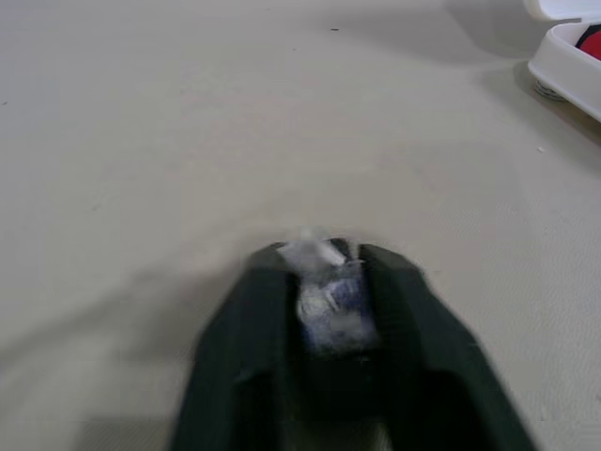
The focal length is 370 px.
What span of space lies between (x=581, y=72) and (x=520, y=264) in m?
0.106

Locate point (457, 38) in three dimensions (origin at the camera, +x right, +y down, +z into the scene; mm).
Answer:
(98, -117, 228)

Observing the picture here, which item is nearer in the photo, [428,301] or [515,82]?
[428,301]

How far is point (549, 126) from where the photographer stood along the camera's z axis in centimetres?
17.3

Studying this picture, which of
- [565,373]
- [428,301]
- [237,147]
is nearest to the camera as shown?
[428,301]

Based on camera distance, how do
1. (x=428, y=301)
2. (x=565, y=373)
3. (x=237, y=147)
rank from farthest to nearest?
(x=237, y=147), (x=565, y=373), (x=428, y=301)

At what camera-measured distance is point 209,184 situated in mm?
139

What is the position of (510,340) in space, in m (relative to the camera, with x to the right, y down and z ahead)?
(0.059, 0.032, 0.103)

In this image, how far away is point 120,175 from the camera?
0.142 metres

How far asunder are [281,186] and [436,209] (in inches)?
2.24

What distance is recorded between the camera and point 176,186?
0.138 metres

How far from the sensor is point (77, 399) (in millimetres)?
89

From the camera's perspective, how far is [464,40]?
227mm

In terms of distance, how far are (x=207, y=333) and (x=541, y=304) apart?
9.9 centimetres

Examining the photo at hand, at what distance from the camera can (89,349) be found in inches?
3.79

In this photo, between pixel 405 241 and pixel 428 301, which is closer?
pixel 428 301

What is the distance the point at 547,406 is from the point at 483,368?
0.047 m

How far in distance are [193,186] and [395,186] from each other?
0.076m

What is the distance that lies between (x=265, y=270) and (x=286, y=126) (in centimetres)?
9.9

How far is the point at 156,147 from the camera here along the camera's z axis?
15.3 cm

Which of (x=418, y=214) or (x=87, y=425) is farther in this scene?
(x=418, y=214)

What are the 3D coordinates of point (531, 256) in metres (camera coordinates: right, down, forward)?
(0.077, 0.010, 0.122)

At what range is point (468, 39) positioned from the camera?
0.749 feet
